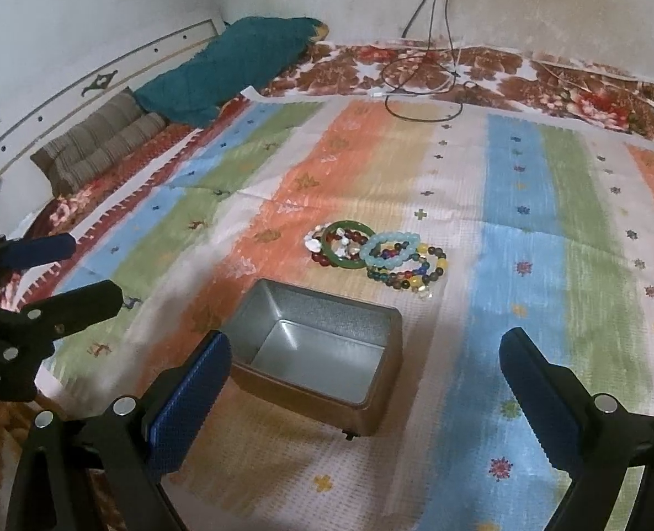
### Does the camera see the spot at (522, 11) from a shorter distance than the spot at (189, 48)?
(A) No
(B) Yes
(B) Yes

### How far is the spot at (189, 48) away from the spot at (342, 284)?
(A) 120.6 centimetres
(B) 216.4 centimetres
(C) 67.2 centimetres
(A) 120.6 centimetres

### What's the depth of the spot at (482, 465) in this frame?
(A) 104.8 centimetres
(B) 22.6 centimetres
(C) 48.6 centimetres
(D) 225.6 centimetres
(B) 22.6 centimetres

